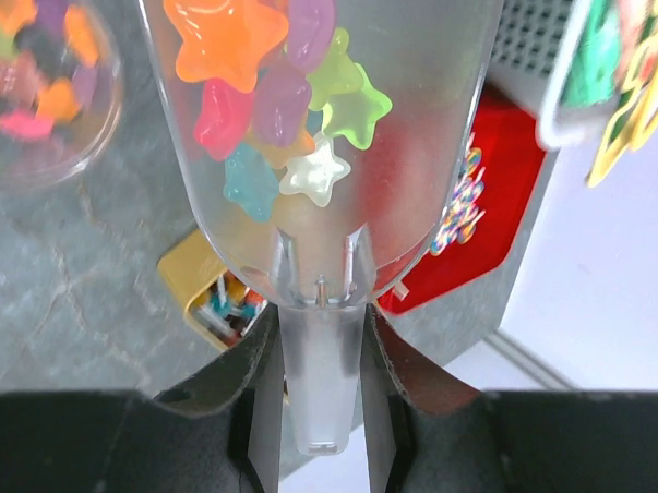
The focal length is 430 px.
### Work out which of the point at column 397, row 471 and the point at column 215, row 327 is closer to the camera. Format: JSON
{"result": "point at column 397, row 471"}

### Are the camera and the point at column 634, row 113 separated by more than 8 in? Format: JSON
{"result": true}

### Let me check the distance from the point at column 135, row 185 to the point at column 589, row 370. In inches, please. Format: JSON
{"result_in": 27.5}

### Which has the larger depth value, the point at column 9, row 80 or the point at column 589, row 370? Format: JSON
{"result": "point at column 589, row 370"}

